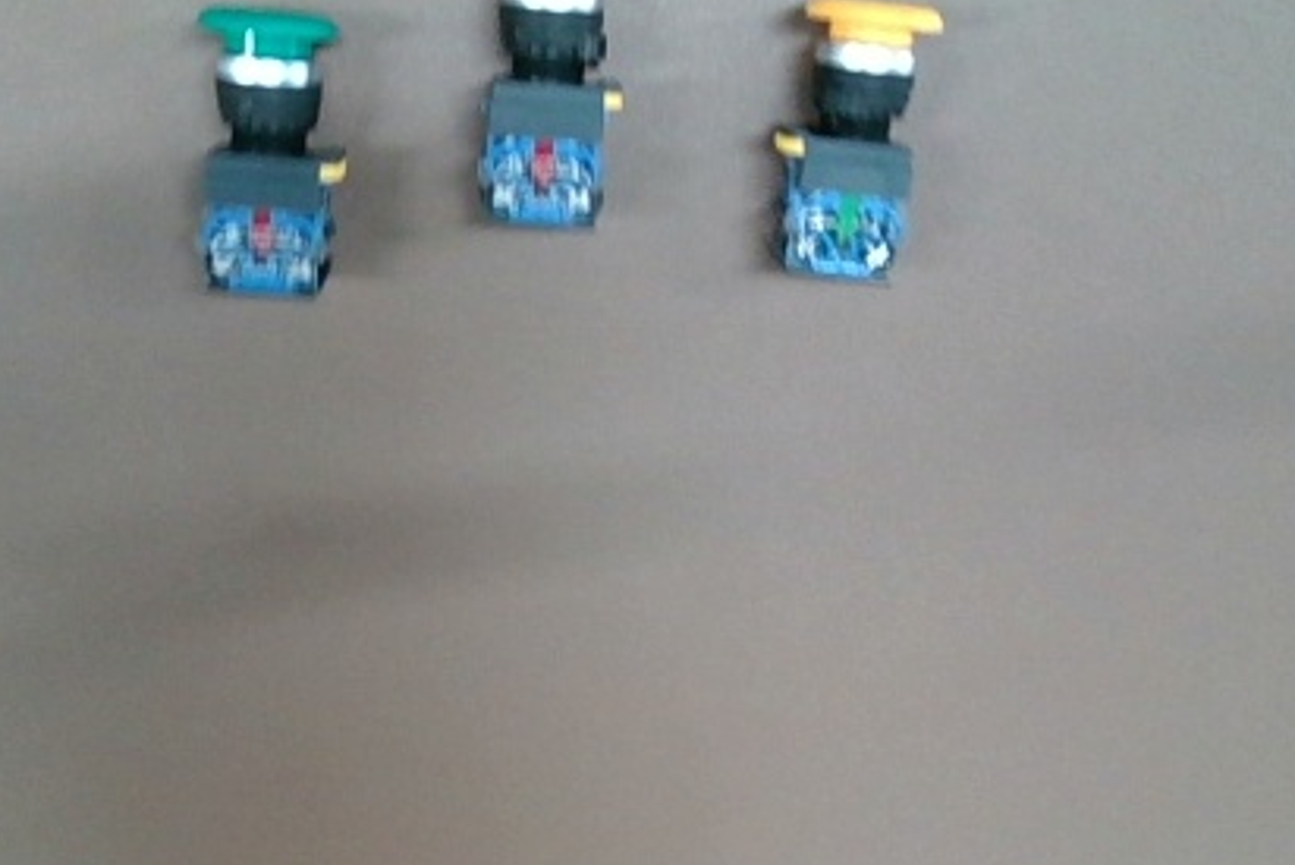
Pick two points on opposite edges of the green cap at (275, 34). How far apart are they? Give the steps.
Physical span ≈ 3.4 cm
Edges: (207, 30), (336, 39)
Span in pixels = sqrt((336 - 207)^2 + (39 - 30)^2) = 129 px
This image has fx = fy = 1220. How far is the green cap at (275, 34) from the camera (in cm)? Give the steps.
Depth = focal length * physical span / span in pixels = 1220 * 3.4 / 129 = 32.2 cm
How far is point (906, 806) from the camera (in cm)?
45.4
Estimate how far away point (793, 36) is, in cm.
36.0
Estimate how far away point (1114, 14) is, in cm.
36.3
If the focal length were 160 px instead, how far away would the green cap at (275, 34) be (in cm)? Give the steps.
Depth = focal length * physical span / span in pixels = 160 * 3.4 / 129 = 4.2 cm
